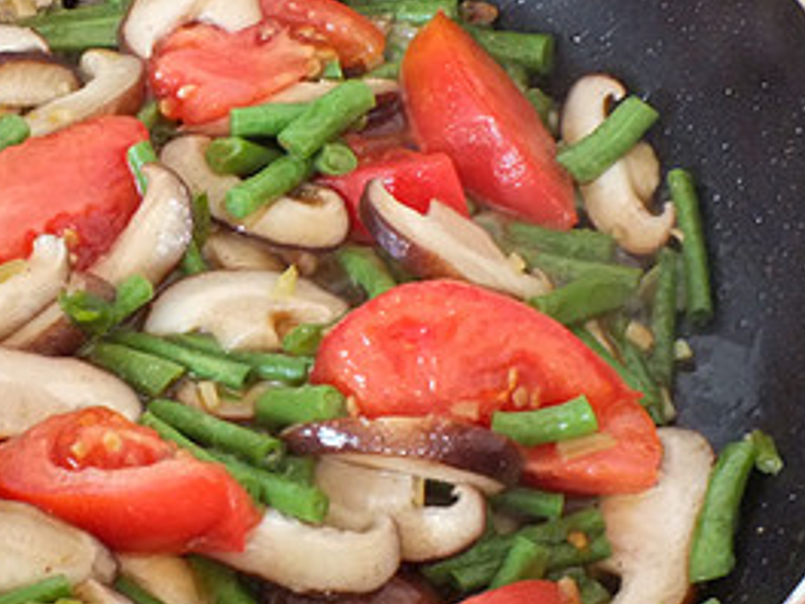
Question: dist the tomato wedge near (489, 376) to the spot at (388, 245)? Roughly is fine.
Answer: 41 mm

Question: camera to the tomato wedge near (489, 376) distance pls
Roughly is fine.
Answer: 510 mm

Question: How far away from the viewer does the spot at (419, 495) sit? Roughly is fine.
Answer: 505 mm

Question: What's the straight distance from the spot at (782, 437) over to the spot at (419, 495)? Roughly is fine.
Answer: 74 mm

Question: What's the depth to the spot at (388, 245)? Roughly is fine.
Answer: 538 mm

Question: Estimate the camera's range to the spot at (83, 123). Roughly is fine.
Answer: 560 mm

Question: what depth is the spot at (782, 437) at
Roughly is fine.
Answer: 521 mm

